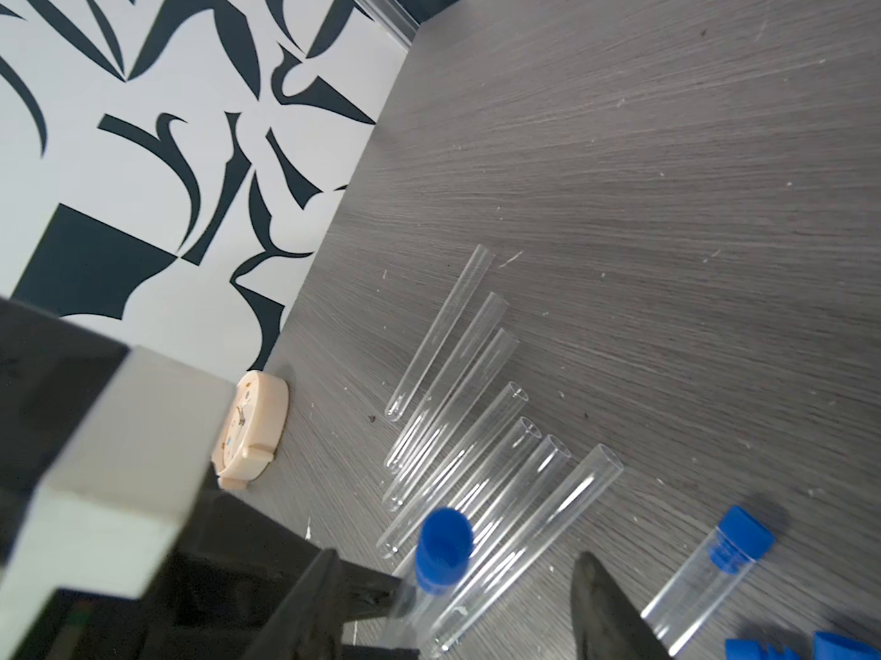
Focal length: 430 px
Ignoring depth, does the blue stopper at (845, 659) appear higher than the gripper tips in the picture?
No.
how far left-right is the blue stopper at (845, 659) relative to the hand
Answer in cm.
Right by 11.1 cm.
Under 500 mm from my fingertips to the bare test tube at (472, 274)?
Yes.
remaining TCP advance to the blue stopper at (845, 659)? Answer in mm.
About 11 mm.
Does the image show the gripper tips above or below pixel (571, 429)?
Below.
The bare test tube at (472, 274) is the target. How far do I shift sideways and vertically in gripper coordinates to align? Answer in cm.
Left by 0.1 cm and down by 3.8 cm.
